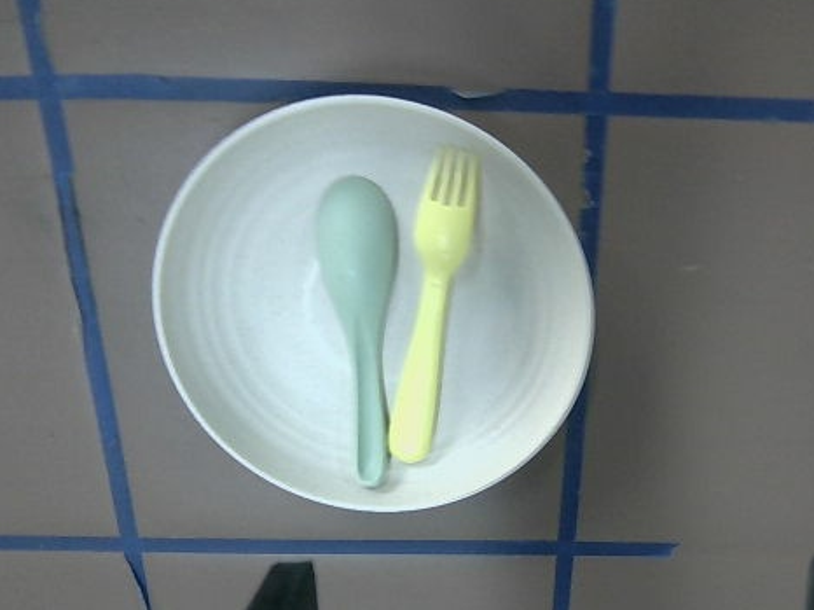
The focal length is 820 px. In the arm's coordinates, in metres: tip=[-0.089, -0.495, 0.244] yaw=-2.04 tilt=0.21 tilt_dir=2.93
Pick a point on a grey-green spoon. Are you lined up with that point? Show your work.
Grey-green spoon: at (357, 226)
Going straight down, the gripper lands at: (508, 255)
Error right in the image: about -0.068 m
Error up in the image: about 0.018 m
Image right, in the arm's axes = (cos(yaw), sin(yaw)) = (cos(-2.04), sin(-2.04)) = (-0.452, -0.892)
Image up, in the arm's axes = (-sin(yaw), cos(yaw)) = (0.892, -0.452)
Move = error right * image right + error up * image up = -0.068 * (-0.452, -0.892) + 0.018 * (0.892, -0.452) = (0.047, 0.053) m
Target = tip + move = (-0.089, -0.495) + (0.047, 0.053) = (-0.042, -0.442) m
Distance to move = sqrt(0.047^2 + 0.053^2) = 0.071 m
Lined up (within 0.02 m)? 0.071 >= 0.02, so no
